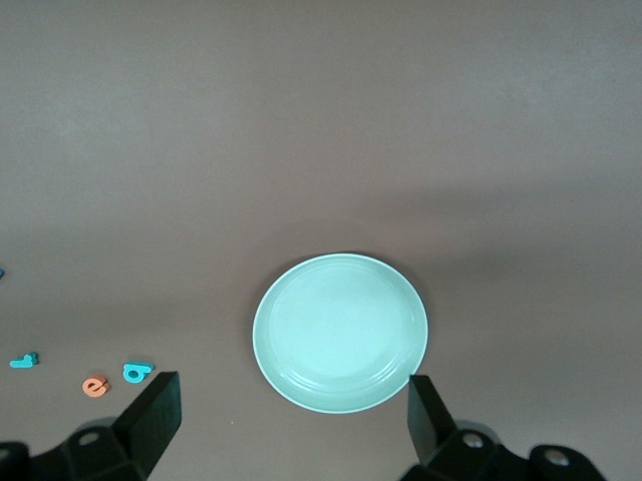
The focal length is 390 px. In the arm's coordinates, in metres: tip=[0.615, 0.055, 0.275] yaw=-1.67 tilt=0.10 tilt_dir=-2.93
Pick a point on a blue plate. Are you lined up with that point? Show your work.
Blue plate: pixel (339, 336)
Where the gripper would land: (303, 244)
Error right in the picture ~ 0.040 m
Error up in the picture ~ -0.112 m
Picture right, in the arm's axes = (cos(yaw), sin(yaw)) = (cos(-1.67), sin(-1.67)) = (-0.099, -0.995)
Picture up, in the arm's axes = (-sin(yaw), cos(yaw)) = (0.995, -0.099)
Move = error right * picture right + error up * picture up = 0.040 * (-0.099, -0.995) + (-0.112) * (0.995, -0.099) = (-0.115, -0.029) m
Target = tip + move = (0.615, 0.055) + (-0.115, -0.029) = (0.500, 0.026) m
Length of the move = sqrt((-0.115)**2 + (-0.029)**2) = 0.119 m
Lined up (within 0.02 m)? 0.119 >= 0.02, so no
